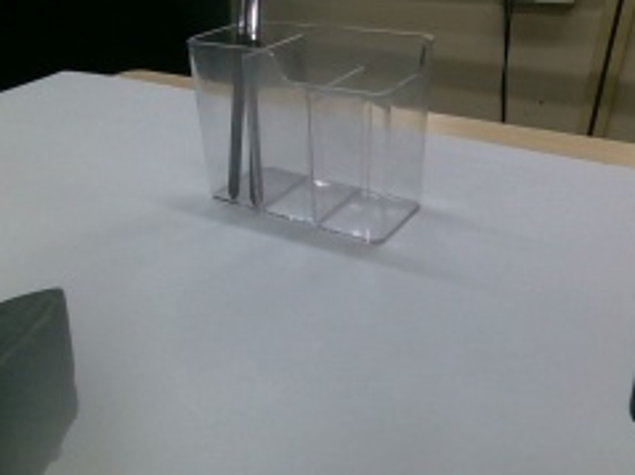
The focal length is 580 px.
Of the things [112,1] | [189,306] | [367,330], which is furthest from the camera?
[112,1]

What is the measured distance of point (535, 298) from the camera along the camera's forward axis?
0.277 meters

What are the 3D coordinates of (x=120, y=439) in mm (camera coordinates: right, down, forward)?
(-75, 77, 213)

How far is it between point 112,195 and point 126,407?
0.664 ft

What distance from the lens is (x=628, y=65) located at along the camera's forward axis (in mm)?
1339

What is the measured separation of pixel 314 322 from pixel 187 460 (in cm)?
8.9

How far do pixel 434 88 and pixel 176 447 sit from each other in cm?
150.2

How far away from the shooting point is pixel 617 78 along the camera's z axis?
1358 millimetres

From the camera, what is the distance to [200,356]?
25.0 centimetres

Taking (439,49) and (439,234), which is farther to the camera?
(439,49)

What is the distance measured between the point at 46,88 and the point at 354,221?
0.458 metres

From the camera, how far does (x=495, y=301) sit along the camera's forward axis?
27.7 cm

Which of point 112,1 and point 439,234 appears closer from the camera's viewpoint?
point 439,234

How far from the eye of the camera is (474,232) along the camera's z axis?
1.090 feet

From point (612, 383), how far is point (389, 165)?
0.472 feet

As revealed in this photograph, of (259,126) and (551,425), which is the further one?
(259,126)

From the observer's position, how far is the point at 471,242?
32.3cm

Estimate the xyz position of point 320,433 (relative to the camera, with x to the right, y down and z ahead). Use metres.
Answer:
(0.001, 0.073, 0.212)

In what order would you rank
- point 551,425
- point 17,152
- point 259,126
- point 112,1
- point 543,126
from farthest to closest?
1. point 543,126
2. point 112,1
3. point 17,152
4. point 259,126
5. point 551,425

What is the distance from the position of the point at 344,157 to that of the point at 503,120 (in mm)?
1332

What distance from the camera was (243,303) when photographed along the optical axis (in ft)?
0.925

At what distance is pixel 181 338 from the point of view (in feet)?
0.858

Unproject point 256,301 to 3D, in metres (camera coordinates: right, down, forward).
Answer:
(-0.030, 0.032, 0.284)
